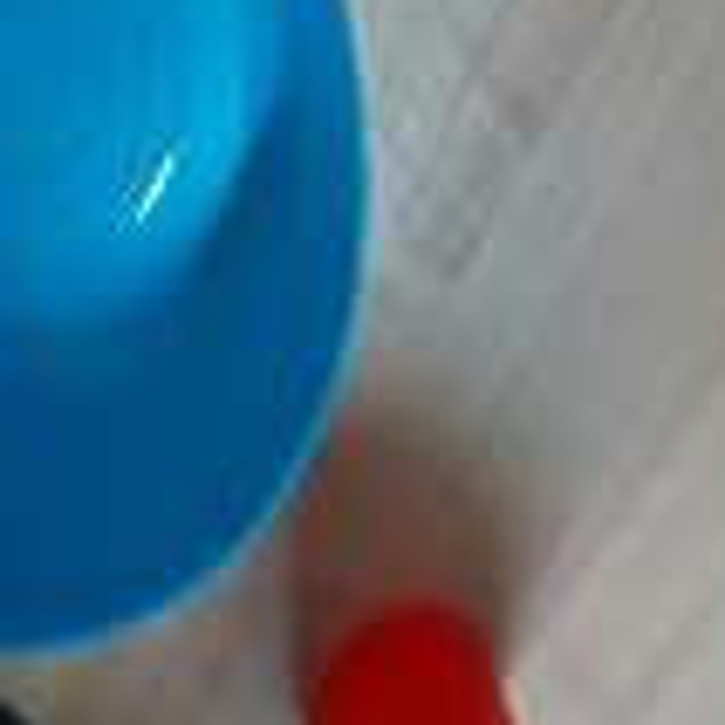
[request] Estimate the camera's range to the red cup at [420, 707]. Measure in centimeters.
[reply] 18.9 cm
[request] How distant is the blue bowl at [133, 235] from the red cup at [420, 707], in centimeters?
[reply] 9.9 cm
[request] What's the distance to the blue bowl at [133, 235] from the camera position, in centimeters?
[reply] 17.6 cm
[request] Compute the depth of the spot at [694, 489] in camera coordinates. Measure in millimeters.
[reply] 214 mm
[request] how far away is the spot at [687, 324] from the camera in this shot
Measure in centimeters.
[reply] 19.7 cm
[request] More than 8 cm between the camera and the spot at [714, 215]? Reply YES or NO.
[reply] YES
